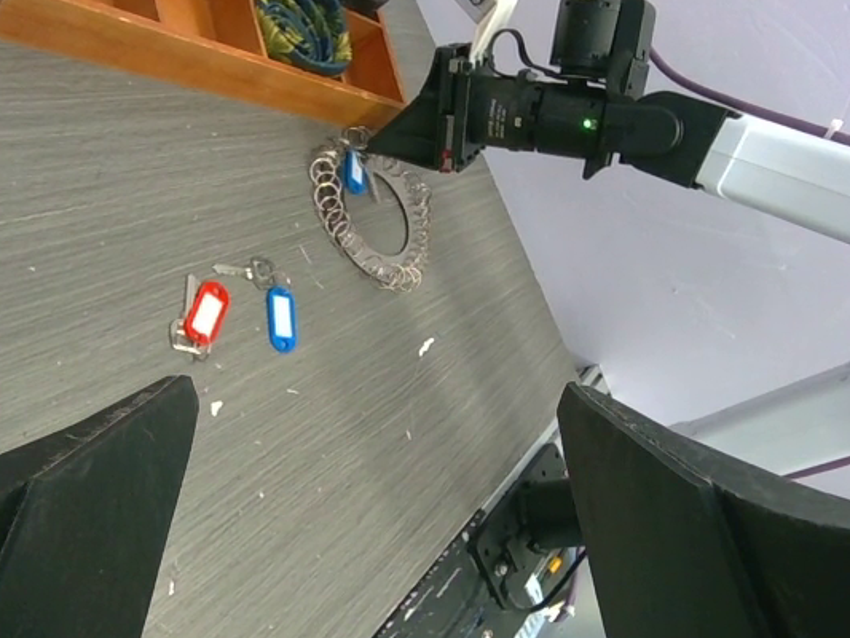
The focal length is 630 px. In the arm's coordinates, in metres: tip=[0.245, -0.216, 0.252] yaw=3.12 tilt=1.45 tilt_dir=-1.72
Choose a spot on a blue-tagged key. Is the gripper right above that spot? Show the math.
Blue-tagged key: pixel (283, 324)
Where the gripper would land: (19, 524)
Gap right in the picture ≈ 0.134 m
Gap up in the picture ≈ 0.159 m
Picture right, in the arm's axes = (cos(yaw), sin(yaw)) = (cos(3.12), sin(3.12)) = (-1.000, 0.022)
Picture up, in the arm's axes = (-sin(yaw), cos(yaw)) = (-0.022, -1.000)
Move = gap right * picture right + gap up * picture up = 0.134 * (-1.000, 0.022) + 0.159 * (-0.022, -1.000) = (-0.137, -0.156) m
Target = tip + move = (0.245, -0.216) + (-0.137, -0.156) = (0.108, -0.372) m
Distance to move = sqrt((-0.137)^2 + (-0.156)^2) = 0.208 m
Lined up (within 0.02 m)? 0.208 >= 0.02, so no
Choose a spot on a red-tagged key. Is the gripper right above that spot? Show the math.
Red-tagged key: pixel (204, 318)
Where the gripper would land: (19, 524)
Gap right in the picture ≈ 0.072 m
Gap up in the picture ≈ 0.139 m
Picture right, in the arm's axes = (cos(yaw), sin(yaw)) = (cos(3.12), sin(3.12)) = (-1.000, 0.022)
Picture up, in the arm's axes = (-sin(yaw), cos(yaw)) = (-0.022, -1.000)
Move = gap right * picture right + gap up * picture up = 0.072 * (-1.000, 0.022) + 0.139 * (-0.022, -1.000) = (-0.075, -0.137) m
Target = tip + move = (0.245, -0.216) + (-0.075, -0.137) = (0.170, -0.353) m
Distance to move = sqrt((-0.075)^2 + (-0.137)^2) = 0.156 m
Lined up (within 0.02 m)? 0.156 >= 0.02, so no
